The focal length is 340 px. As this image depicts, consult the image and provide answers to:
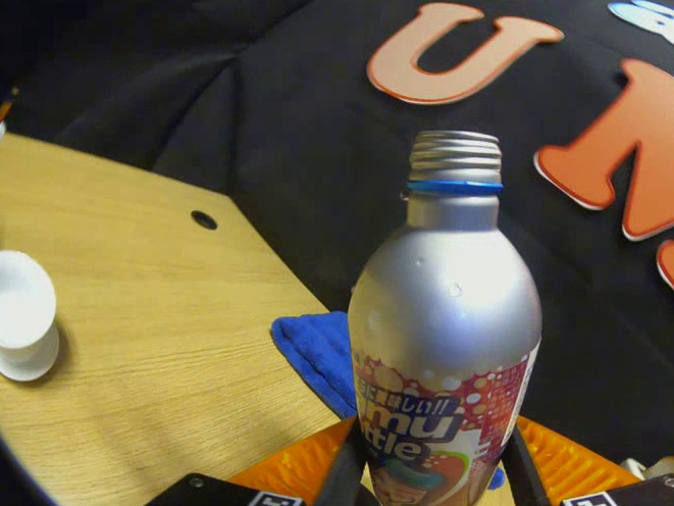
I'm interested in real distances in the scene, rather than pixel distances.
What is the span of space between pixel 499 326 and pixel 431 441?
0.152ft

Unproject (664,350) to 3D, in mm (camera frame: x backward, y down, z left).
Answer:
(-219, 126, -373)

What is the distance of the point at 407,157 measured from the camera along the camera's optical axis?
430mm

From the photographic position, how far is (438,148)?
0.08 m

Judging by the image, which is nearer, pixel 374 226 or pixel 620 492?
pixel 620 492

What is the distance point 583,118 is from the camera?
0.29 metres

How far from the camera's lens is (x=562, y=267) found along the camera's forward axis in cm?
31.3

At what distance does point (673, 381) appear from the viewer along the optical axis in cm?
20.3

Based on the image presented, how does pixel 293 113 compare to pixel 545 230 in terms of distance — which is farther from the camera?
pixel 293 113

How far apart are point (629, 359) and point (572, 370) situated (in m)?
0.08

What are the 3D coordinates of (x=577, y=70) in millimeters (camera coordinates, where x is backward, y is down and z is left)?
(-288, -300, -292)

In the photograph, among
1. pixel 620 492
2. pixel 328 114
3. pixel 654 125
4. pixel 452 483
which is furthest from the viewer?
pixel 328 114

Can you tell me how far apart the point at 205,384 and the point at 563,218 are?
432 millimetres

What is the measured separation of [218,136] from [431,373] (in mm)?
623

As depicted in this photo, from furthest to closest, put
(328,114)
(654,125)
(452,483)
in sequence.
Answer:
(328,114)
(654,125)
(452,483)

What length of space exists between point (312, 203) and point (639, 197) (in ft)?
1.51

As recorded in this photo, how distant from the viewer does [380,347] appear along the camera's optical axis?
8.1 cm

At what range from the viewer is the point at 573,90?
29.7cm

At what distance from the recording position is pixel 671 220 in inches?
8.82

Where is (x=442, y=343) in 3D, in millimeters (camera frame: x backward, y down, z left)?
(-71, 24, -24)

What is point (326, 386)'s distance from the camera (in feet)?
1.02

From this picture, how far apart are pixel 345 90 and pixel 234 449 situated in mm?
518

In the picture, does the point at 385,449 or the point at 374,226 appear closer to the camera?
the point at 385,449
